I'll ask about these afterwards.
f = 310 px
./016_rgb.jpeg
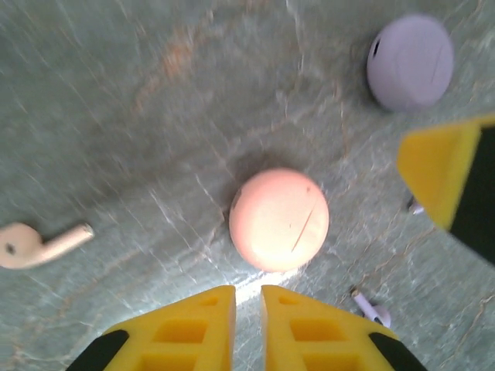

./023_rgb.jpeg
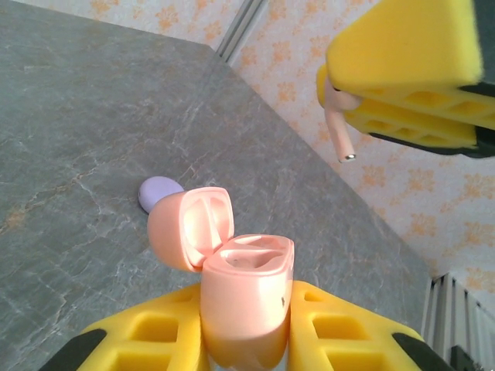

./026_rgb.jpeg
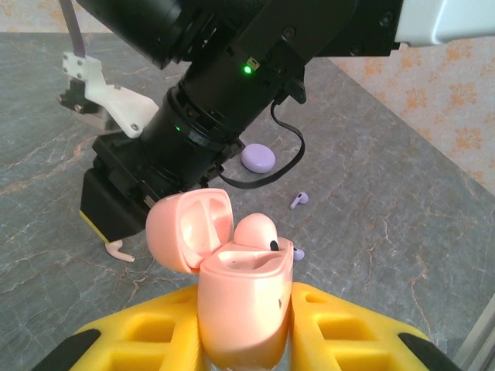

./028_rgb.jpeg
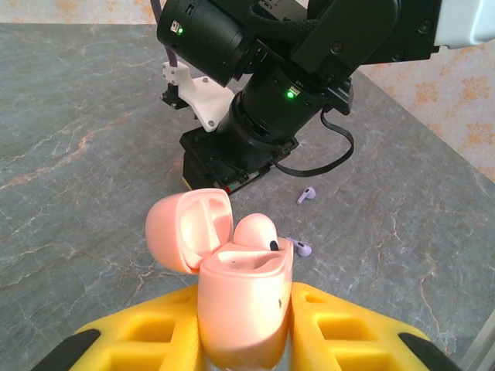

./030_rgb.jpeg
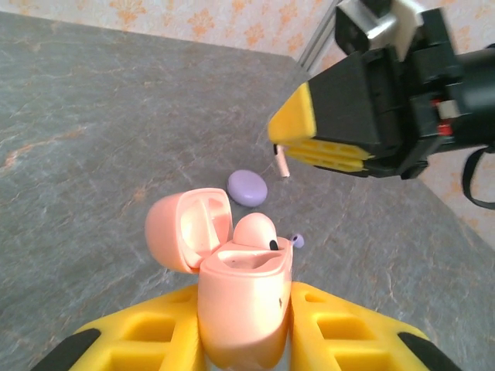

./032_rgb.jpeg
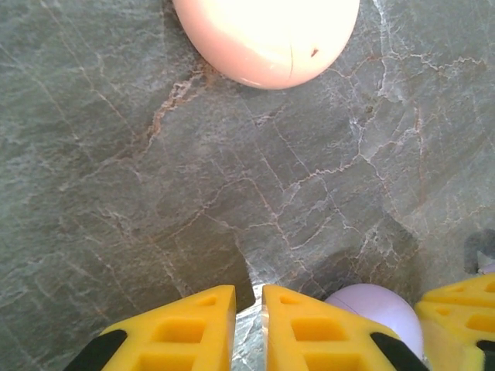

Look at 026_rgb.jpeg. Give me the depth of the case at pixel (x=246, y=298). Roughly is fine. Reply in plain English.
The case at pixel (x=246, y=298) appears at a camera distance of 6 cm.
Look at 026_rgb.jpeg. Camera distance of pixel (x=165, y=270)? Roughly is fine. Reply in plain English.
The distance from the camera to pixel (x=165, y=270) is 30 cm.
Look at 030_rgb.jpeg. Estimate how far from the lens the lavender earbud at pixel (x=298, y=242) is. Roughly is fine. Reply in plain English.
In camera coordinates, the lavender earbud at pixel (x=298, y=242) has a depth of 34 cm.
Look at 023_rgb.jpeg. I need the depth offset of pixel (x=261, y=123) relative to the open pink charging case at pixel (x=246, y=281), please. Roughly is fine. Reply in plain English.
Seen from the camera, pixel (x=261, y=123) lies further off than the open pink charging case at pixel (x=246, y=281) by about 54 cm.
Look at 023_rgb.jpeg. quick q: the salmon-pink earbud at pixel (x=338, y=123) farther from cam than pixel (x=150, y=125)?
no
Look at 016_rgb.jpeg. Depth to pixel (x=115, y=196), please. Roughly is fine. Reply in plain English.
The range from the camera to pixel (x=115, y=196) is 13 cm.
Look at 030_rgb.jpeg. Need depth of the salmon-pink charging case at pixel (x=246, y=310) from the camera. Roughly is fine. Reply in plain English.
The camera depth at the salmon-pink charging case at pixel (x=246, y=310) is 6 cm.
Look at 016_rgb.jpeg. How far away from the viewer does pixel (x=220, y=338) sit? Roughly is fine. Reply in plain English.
The depth of pixel (x=220, y=338) is 6 cm.
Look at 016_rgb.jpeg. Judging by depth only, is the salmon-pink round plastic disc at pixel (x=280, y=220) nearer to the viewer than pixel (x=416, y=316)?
yes
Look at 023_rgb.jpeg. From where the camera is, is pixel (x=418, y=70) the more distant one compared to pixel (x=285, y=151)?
no
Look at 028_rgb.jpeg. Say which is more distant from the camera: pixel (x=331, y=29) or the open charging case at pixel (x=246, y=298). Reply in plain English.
Depth comparison of pixel (x=331, y=29) and the open charging case at pixel (x=246, y=298): the farther is pixel (x=331, y=29).
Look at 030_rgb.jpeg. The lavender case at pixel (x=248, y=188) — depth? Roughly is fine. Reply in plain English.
The camera's distance to the lavender case at pixel (x=248, y=188) comes out to 35 cm.
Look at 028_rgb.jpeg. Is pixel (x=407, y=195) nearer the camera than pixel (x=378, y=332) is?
no
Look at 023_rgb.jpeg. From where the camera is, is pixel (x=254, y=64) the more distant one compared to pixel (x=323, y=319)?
yes
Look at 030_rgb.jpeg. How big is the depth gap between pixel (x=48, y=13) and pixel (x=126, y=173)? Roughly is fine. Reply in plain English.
Subtracting the depth of pixel (x=126, y=173) from that of pixel (x=48, y=13) gives 13 cm.
